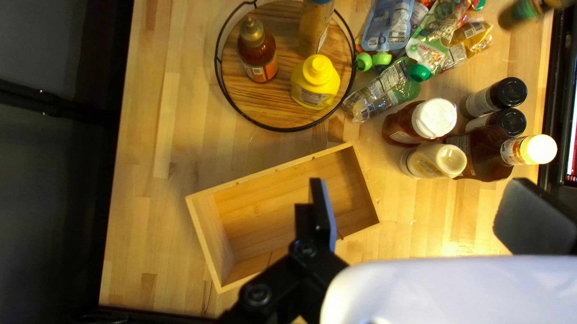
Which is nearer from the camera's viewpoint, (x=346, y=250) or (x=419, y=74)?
(x=419, y=74)

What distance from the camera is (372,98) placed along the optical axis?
53.8 cm

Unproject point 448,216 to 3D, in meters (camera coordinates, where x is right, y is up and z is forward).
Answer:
(0.290, -0.087, 0.565)

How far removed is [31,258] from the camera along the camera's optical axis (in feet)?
1.956

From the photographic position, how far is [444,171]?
0.434 m

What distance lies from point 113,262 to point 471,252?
2.127 ft

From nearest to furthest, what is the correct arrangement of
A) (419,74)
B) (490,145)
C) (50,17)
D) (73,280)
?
(490,145) < (419,74) < (50,17) < (73,280)

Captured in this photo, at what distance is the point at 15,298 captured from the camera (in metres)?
0.571

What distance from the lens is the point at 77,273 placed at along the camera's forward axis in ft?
2.363

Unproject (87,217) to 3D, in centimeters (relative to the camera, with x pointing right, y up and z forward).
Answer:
(-46.5, -11.5, 73.4)

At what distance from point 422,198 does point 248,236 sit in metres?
0.320

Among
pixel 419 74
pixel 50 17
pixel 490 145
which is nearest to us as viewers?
pixel 490 145

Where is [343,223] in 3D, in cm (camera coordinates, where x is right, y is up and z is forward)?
(9.9, -9.7, 55.4)

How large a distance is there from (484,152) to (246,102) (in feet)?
1.242

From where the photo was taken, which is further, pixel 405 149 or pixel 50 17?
pixel 50 17

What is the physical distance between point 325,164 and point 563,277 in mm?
488

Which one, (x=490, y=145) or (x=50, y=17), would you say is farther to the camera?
(x=50, y=17)

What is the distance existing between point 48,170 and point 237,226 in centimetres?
39.8

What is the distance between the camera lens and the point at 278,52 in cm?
55.2

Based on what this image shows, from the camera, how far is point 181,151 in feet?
1.896

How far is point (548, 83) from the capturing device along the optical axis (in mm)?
567

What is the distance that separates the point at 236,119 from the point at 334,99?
179 mm

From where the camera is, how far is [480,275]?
0.076 meters
